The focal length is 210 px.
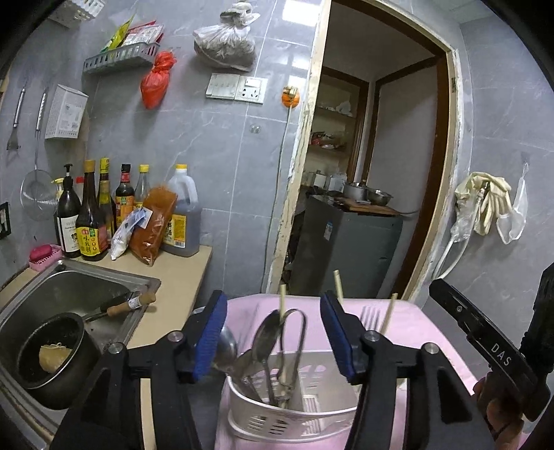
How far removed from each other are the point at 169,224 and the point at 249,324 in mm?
351

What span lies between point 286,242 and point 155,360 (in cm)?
65.6

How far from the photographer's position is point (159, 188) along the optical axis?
0.52 metres

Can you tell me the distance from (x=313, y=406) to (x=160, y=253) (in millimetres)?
532

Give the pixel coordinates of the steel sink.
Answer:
[69,287]

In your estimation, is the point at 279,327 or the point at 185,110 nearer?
the point at 279,327

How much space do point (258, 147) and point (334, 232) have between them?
70.2 cm

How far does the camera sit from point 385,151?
142.2 centimetres

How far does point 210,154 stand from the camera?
564 mm

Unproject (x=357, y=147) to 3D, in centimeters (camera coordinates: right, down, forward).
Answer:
(77.9, -87.5, 174.2)

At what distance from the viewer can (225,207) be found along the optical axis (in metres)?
0.63

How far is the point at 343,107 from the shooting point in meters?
1.65

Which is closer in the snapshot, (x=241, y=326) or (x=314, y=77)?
(x=241, y=326)

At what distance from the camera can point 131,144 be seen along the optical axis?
1.679 feet

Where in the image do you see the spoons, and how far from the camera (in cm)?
[265, 341], 15.9 cm

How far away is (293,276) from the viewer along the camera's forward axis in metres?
1.71

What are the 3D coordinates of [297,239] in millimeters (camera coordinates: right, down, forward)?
(194, -17, 1686)

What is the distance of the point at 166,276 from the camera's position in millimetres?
457

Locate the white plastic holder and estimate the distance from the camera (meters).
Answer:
(277, 419), 0.142 meters

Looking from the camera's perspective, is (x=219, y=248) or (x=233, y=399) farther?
(x=219, y=248)
